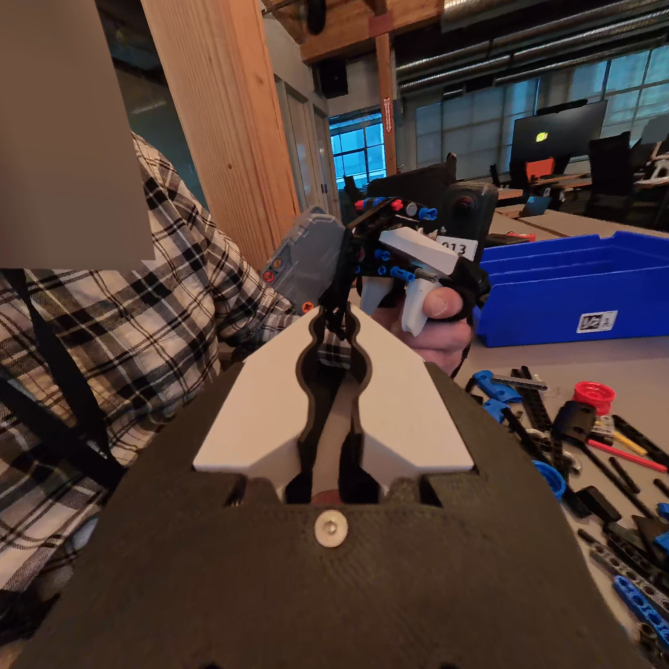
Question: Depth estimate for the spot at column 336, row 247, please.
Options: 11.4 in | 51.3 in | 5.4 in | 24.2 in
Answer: 5.4 in

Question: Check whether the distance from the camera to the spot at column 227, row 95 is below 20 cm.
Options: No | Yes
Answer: No

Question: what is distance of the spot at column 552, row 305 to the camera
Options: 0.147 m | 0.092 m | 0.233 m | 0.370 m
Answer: 0.370 m

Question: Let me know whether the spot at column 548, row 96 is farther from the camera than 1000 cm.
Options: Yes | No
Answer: No

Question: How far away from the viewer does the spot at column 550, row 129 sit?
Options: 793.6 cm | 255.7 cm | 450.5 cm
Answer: 450.5 cm

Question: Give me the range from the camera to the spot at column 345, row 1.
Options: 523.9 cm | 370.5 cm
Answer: 370.5 cm

